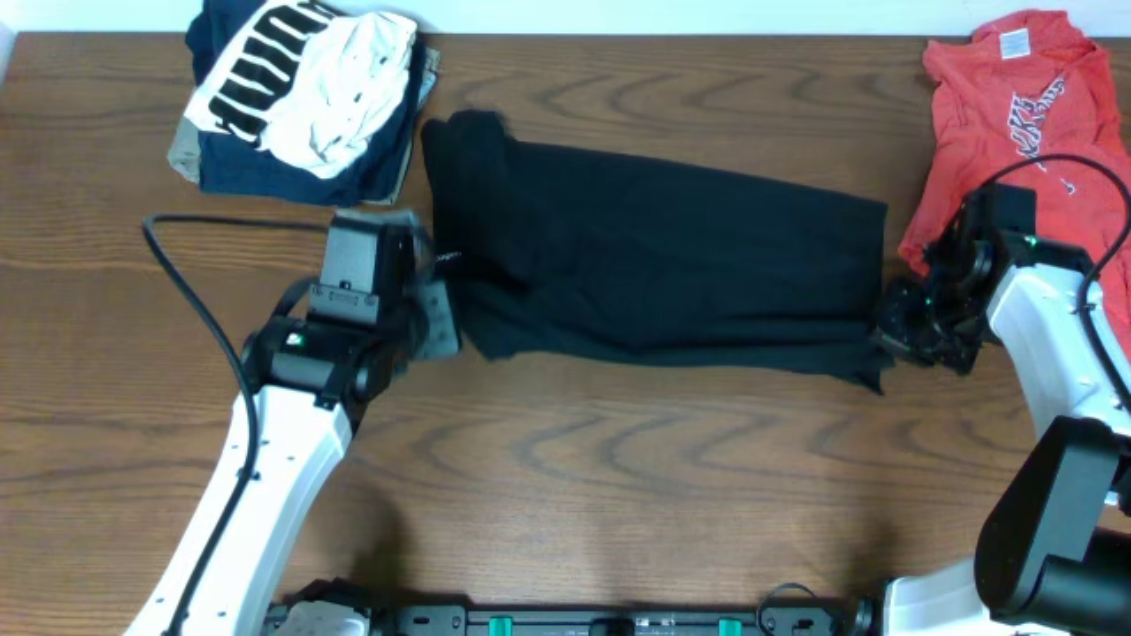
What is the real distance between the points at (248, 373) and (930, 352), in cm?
61.0
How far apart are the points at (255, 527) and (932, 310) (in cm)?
59.5
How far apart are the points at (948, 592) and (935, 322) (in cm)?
25.0
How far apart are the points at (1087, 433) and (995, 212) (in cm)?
29.4
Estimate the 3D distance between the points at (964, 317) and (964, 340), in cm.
4.0
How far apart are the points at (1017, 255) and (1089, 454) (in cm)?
20.8
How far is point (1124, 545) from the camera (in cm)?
45.8
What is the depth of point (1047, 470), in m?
0.447
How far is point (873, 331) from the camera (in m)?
0.784
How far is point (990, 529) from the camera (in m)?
0.498
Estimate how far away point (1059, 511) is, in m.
0.439
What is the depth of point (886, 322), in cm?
77.5
